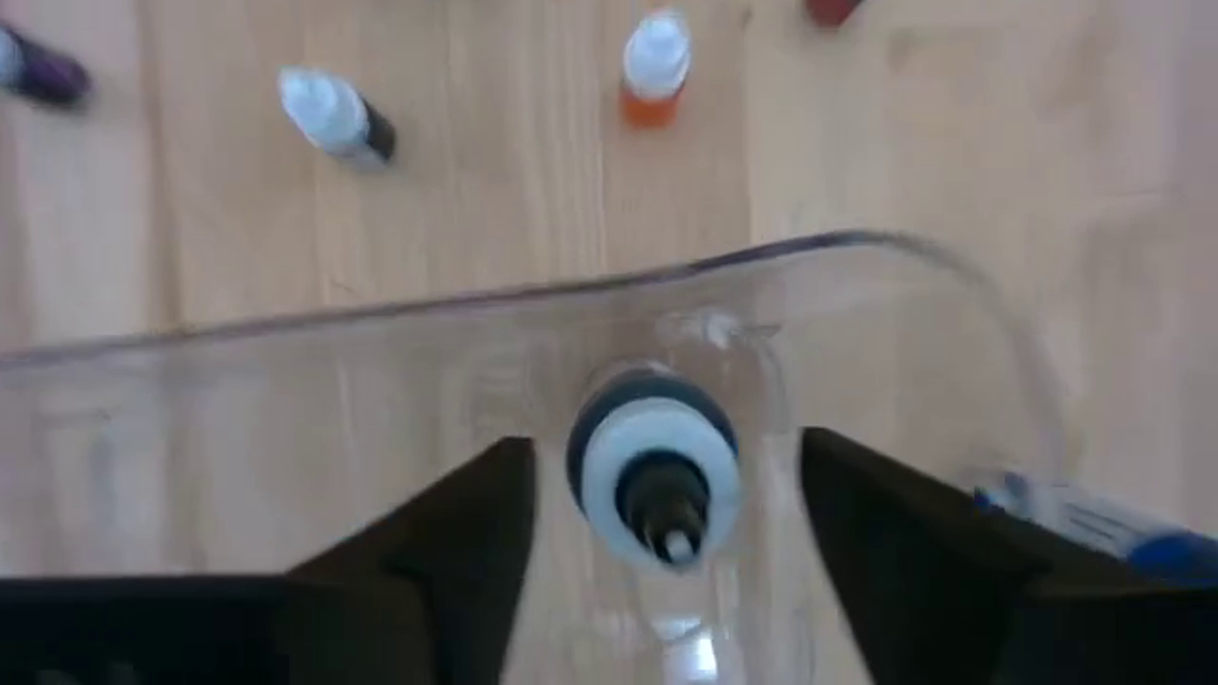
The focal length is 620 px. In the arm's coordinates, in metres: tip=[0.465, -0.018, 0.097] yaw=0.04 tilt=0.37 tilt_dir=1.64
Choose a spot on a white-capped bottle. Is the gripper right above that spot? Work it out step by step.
White-capped bottle: at (339, 122)
Spot straight below the gripper: (671, 449)
Gap right in the picture ≈ -0.083 m
Gap up in the picture ≈ 0.076 m
Picture right, in the arm's axes = (cos(yaw), sin(yaw)) = (cos(0.04), sin(0.04)) = (0.999, 0.040)
Picture up, in the arm's axes = (-sin(yaw), cos(yaw)) = (-0.040, 0.999)
Move = gap right × picture right + gap up × picture up = -0.083 × (0.999, 0.040) + 0.076 × (-0.040, 0.999) = (-0.086, 0.073) m
Goal = tip + move = (0.465, -0.018) + (-0.086, 0.073) = (0.379, 0.055) m
Length of the move = √((-0.086)² + 0.073²) = 0.113 m
Lined up (within 0.02 m)? 0.113 ≥ 0.02, so no
